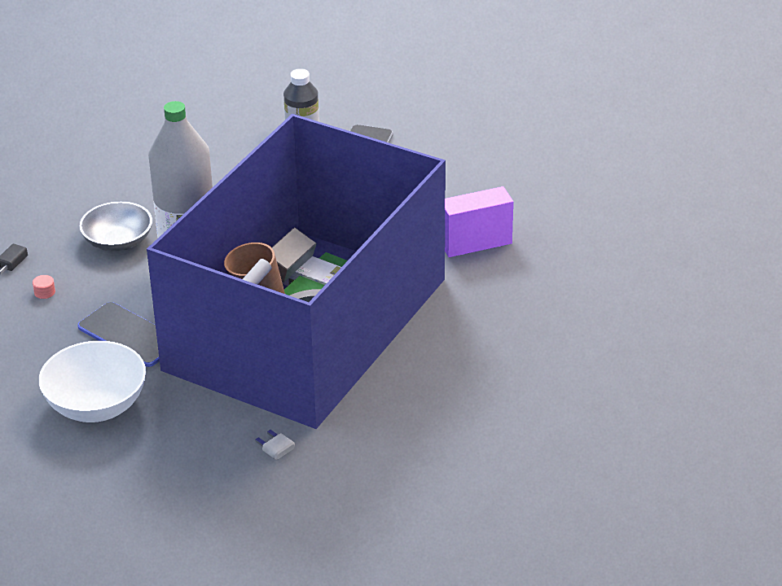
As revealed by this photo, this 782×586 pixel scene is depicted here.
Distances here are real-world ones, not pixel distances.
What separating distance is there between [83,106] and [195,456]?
3.003ft

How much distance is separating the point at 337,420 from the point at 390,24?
3.528ft

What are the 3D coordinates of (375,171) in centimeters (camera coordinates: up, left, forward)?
(18.1, 2.2, 282.1)

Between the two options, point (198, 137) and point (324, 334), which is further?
point (198, 137)

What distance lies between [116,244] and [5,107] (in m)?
0.504

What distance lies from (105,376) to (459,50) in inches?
40.89

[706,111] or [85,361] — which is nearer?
[85,361]

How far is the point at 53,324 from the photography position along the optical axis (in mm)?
2812

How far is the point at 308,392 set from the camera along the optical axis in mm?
2590

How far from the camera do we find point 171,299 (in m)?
2.624

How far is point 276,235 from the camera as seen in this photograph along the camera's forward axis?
2912mm

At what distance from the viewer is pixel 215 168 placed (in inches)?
122.90

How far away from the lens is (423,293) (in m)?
2.824

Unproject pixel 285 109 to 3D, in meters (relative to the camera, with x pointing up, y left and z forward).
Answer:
(0.304, 0.175, 3.151)

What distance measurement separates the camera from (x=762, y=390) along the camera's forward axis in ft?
8.787

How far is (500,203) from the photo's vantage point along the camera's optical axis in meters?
2.897

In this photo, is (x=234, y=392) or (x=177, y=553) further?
(x=234, y=392)
